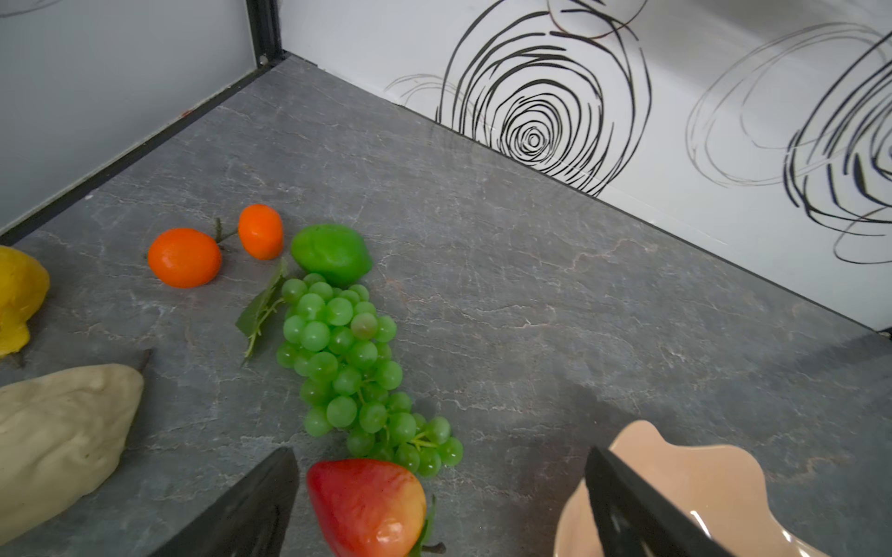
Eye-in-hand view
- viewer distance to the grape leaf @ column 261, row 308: 21.4 centimetres
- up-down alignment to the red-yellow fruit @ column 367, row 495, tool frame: down 8.7 centimetres
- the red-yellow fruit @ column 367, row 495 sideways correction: left 4.1 centimetres
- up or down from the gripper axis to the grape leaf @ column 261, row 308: down
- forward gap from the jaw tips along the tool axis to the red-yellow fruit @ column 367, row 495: 4.3 centimetres
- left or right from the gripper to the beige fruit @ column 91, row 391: left
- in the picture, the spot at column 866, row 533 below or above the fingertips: below
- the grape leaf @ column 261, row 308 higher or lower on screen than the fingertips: higher
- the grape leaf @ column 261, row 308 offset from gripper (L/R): left 12.2 centimetres
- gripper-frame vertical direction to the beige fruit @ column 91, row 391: down
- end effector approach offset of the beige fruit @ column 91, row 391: 6.9 centimetres
